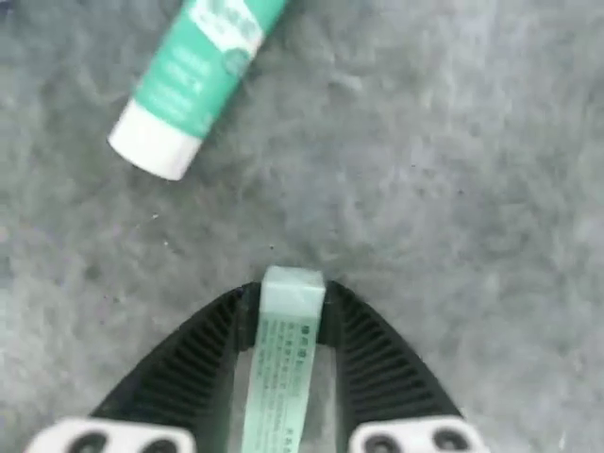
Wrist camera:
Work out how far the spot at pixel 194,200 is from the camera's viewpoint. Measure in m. 0.12 m
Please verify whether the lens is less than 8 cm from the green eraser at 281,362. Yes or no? No
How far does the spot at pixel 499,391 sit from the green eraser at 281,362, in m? 0.06 m
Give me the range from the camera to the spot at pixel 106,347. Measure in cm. 13 cm
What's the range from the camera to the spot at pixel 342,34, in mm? 113 mm
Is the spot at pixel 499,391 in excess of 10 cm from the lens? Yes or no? Yes
